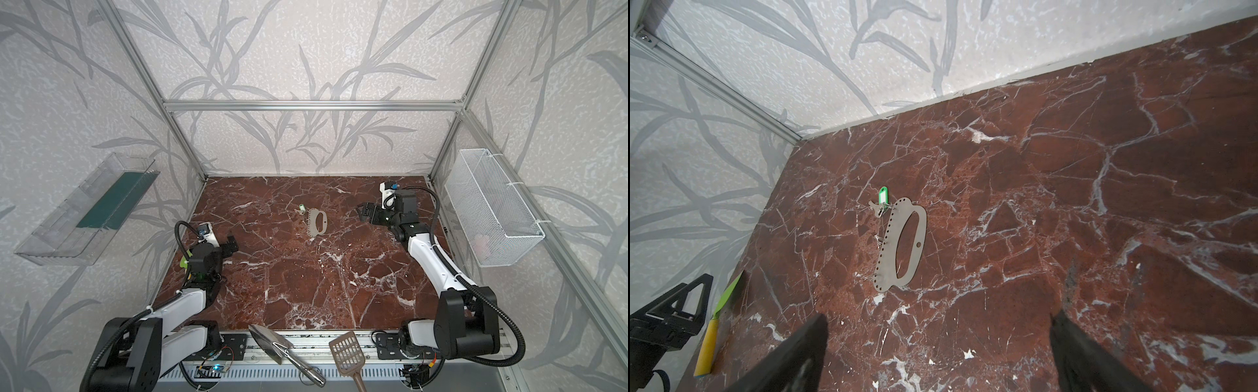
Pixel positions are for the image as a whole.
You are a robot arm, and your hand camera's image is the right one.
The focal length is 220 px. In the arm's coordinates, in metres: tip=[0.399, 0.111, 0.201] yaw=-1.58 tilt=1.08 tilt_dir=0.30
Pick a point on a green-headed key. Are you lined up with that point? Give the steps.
Green-headed key: at (881, 196)
Going straight down, the gripper lands at: (1020, 330)
Offset right in the picture: about -0.216 m
Offset up in the picture: about 0.215 m
Picture right, in the arm's axes = (cos(yaw), sin(yaw)) = (cos(-1.58), sin(-1.58)) = (-0.009, -1.000)
Picture up, in the arm's axes = (-sin(yaw), cos(yaw)) = (1.000, -0.009)
Move = offset right * picture right + offset up * picture up = -0.216 * (-0.009, -1.000) + 0.215 * (1.000, -0.009) = (0.217, 0.214) m
New position = tip + move = (0.399, 0.111) + (0.217, 0.214) = (0.616, 0.325) m
Length of the move = sqrt(0.217^2 + 0.214^2) = 0.305 m
Lined up (within 0.02 m)? 0.305 >= 0.02, so no
